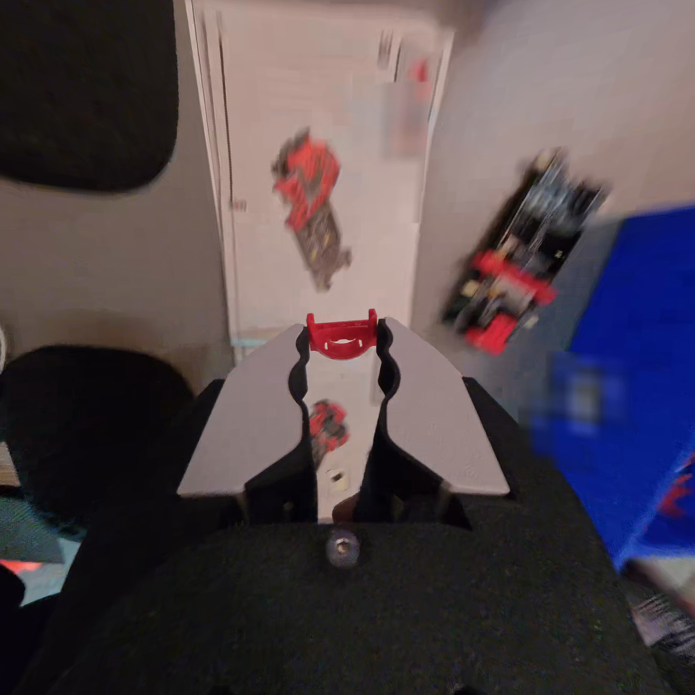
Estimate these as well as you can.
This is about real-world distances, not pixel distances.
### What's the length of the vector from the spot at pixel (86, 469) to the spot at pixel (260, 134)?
Going straight from the spot at pixel (86, 469) to the spot at pixel (260, 134) covers 10 in.

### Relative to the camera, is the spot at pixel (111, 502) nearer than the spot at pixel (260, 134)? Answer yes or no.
Yes.

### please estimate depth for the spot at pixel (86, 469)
The spot at pixel (86, 469) has a depth from the camera of 9 in.

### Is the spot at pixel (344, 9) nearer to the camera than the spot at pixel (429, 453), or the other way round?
In the depth comparison of the spot at pixel (429, 453) and the spot at pixel (344, 9), the closer one is the spot at pixel (429, 453).

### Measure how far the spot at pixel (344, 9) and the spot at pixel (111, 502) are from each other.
The straight-line distance between the spot at pixel (344, 9) and the spot at pixel (111, 502) is 9 in.

